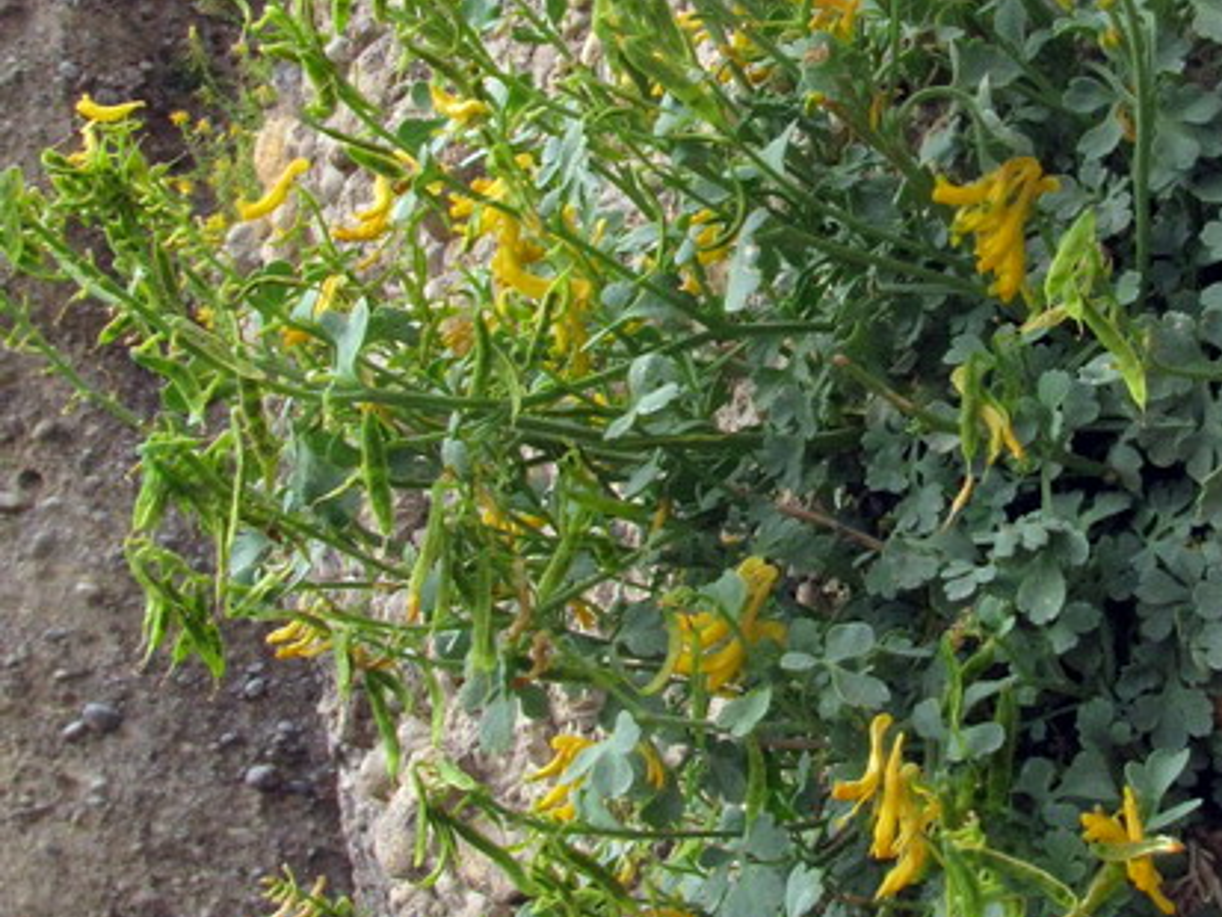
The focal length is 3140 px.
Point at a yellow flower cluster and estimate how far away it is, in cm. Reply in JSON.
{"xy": [895, 809], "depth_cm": 66.8}
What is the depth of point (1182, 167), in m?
0.722
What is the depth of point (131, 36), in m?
1.755
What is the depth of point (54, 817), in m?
1.570
